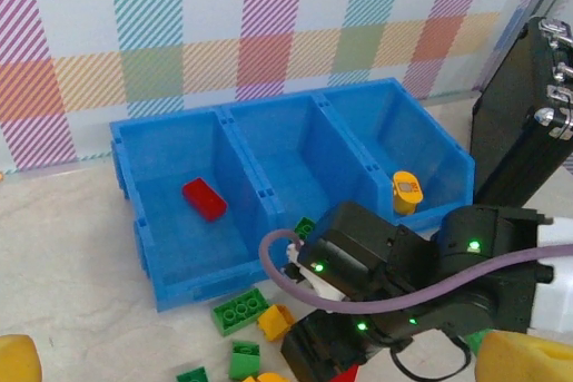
side-to-side offset of the small green lego at (245, 351) from fingertips
Give it in centimeters.
Left by 0.9 centimeters.
How far forward along the gripper's axis does the small green lego at (245, 351) sit relative to the gripper's fingertips in centimeters?
29.5 centimeters.
